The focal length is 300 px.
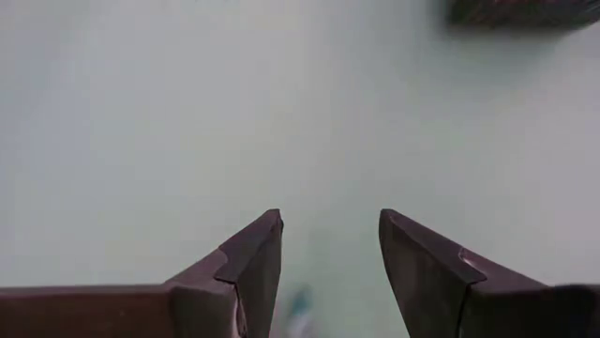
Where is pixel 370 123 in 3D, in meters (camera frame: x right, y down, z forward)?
(0.043, -0.031, 0.194)

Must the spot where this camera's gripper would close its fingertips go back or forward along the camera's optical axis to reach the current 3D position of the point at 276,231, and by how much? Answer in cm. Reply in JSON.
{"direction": "back", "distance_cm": 1.9}

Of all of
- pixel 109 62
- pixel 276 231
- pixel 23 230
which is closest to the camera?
pixel 276 231

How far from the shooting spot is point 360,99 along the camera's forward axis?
0.198 metres

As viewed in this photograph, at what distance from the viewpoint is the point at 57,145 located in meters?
0.188

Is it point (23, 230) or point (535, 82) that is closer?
point (23, 230)

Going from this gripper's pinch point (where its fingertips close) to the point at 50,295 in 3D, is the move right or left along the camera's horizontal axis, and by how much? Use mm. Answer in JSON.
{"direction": "left", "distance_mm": 40}

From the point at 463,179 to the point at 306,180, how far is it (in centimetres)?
9.7

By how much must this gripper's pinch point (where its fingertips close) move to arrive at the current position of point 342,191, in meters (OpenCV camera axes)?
(0.014, -0.007, 0.074)

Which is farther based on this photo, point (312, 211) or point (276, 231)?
point (312, 211)

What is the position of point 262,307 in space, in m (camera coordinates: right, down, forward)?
(-0.010, 0.035, 0.078)

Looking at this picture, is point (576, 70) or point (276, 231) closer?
point (276, 231)

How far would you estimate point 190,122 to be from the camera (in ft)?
0.633

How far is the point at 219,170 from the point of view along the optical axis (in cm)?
18.6

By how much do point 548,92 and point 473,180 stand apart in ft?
0.278

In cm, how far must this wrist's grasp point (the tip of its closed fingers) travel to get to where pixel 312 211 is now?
7.1

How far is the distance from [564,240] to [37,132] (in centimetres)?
33.1

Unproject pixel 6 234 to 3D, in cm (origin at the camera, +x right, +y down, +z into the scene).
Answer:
(-17.3, 3.6, 17.5)

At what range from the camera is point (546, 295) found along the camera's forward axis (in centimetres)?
4.1

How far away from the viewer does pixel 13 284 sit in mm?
168

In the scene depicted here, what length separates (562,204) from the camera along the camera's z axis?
18.4 centimetres

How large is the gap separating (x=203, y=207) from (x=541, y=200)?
20.5cm

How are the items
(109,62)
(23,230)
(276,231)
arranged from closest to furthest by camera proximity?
(276,231)
(23,230)
(109,62)

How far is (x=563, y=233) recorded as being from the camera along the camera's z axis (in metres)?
0.180

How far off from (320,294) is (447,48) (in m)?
0.182

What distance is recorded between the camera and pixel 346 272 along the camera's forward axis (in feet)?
0.566

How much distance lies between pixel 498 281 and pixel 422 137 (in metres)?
0.146
